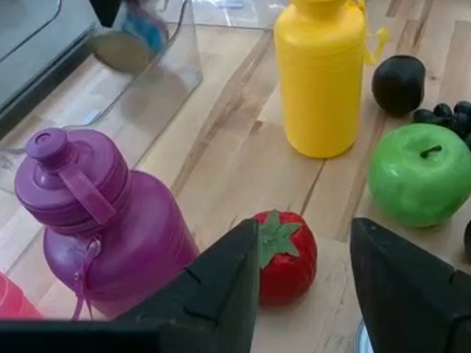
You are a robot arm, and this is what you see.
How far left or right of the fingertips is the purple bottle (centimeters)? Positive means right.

-8.1

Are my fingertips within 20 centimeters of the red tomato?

Yep.

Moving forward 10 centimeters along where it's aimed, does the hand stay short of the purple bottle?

Nope.

